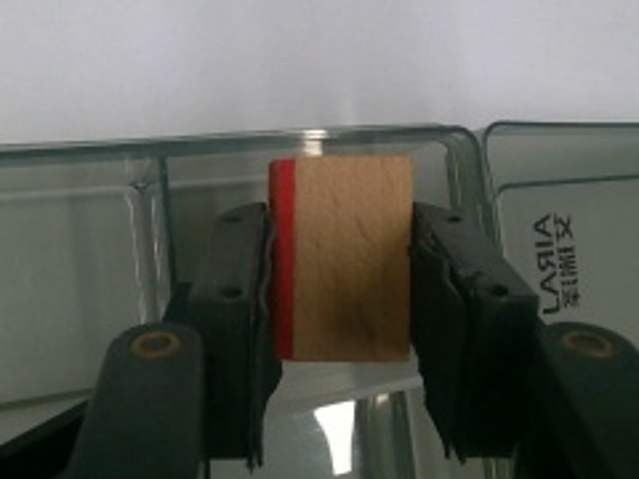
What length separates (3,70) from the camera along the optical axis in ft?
0.413

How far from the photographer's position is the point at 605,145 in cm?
17.0

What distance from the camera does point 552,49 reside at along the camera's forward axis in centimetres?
18.4

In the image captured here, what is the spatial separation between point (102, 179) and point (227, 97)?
0.123ft

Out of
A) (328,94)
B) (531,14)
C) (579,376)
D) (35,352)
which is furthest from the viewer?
(531,14)

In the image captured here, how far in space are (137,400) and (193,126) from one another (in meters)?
0.097

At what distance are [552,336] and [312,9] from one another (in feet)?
0.379

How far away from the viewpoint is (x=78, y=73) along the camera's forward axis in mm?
132

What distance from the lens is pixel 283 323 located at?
3.34 inches

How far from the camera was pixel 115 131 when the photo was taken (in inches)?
5.30

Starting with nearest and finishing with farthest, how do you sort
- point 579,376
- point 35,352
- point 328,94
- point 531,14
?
point 579,376 → point 35,352 → point 328,94 → point 531,14

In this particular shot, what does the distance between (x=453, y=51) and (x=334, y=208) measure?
10.7 cm

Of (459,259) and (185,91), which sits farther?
(185,91)

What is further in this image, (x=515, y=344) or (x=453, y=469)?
(x=453, y=469)

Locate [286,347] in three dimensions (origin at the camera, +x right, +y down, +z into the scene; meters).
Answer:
(-0.005, 0.016, 0.085)

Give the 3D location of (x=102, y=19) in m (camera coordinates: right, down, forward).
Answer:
(-0.052, -0.053, 0.134)

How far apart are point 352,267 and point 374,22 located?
0.101 m

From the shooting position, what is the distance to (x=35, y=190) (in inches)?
4.98

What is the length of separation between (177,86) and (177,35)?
0.013m

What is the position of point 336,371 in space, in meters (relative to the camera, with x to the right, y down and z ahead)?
(0.004, 0.034, 0.151)

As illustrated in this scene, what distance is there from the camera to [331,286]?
8.4 centimetres

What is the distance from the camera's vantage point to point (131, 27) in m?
0.137

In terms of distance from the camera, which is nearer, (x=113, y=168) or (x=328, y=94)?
(x=113, y=168)
